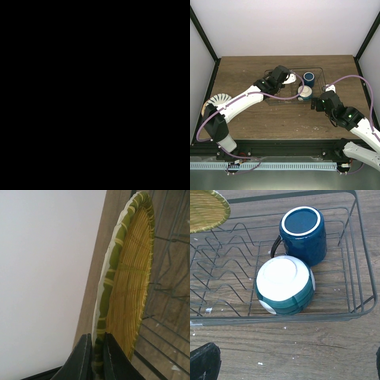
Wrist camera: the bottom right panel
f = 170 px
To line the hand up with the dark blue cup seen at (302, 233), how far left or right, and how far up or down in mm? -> 7 to the right, then 42 up
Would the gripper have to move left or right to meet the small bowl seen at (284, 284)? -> left
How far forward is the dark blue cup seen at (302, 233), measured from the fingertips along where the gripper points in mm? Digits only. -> 233
